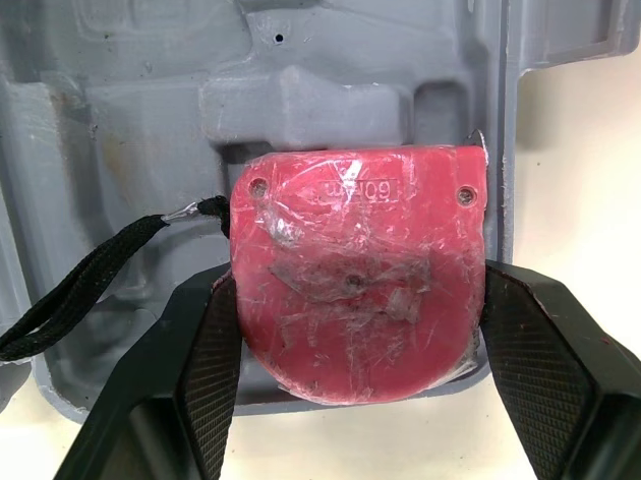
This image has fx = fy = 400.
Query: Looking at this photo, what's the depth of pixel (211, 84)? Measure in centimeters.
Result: I'd estimate 9.5 cm.
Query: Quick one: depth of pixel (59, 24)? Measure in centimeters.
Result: Roughly 9.3 cm.
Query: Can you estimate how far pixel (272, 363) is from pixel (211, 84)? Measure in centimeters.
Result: They're about 6.6 cm apart.
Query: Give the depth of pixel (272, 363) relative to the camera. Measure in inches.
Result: The depth is 3.4 in.
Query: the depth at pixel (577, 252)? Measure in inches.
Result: Its depth is about 4.7 in.
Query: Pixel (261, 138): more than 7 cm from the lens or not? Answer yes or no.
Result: Yes.
